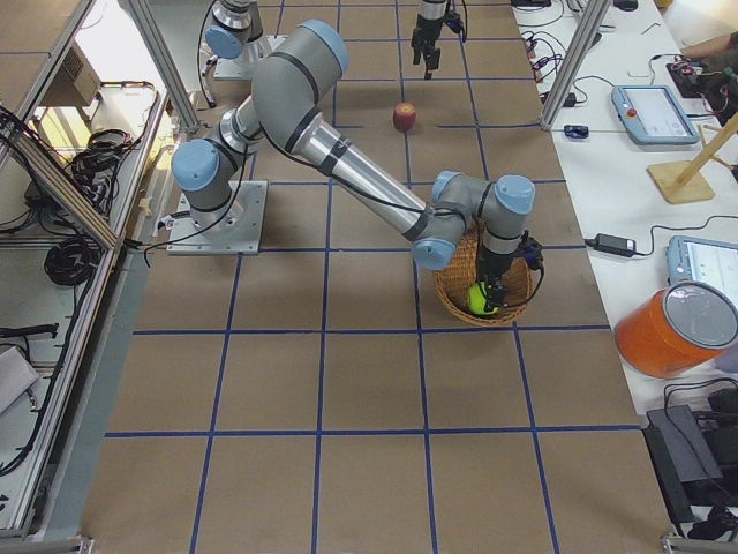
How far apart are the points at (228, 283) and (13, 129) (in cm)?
99.7
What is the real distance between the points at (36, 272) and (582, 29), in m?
2.289
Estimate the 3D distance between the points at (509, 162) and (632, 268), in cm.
48.0
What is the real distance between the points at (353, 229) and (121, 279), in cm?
144.4
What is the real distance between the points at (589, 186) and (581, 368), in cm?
67.3
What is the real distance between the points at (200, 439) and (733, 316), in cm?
121.3
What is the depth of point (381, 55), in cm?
161.7
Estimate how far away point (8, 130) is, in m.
1.389
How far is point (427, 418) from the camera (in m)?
0.960
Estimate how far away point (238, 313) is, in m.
1.090
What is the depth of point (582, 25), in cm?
112.0
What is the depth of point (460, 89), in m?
1.514
